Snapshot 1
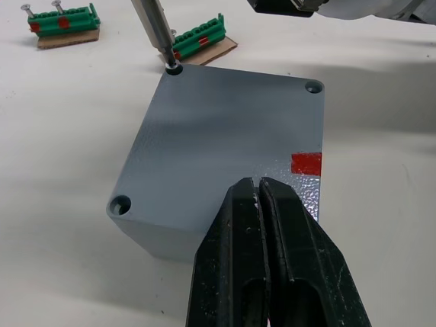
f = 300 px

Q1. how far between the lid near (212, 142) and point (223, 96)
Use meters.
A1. 0.023

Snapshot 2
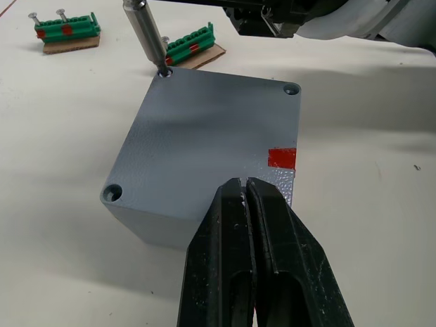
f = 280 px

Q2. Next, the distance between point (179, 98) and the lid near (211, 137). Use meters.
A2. 0.026

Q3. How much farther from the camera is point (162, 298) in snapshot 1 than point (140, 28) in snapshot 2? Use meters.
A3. 0.025

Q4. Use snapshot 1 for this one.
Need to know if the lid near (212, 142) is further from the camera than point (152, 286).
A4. No

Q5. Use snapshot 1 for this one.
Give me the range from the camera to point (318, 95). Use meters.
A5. 0.122

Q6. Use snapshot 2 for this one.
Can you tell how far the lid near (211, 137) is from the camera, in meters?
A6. 0.117

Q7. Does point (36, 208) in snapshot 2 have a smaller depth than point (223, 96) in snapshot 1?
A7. No

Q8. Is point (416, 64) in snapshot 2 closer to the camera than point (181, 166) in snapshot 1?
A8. No

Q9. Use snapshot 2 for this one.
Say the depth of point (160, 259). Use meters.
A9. 0.142

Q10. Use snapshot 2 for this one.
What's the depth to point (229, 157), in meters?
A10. 0.109

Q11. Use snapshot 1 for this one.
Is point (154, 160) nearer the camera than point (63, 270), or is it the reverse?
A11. point (154, 160)

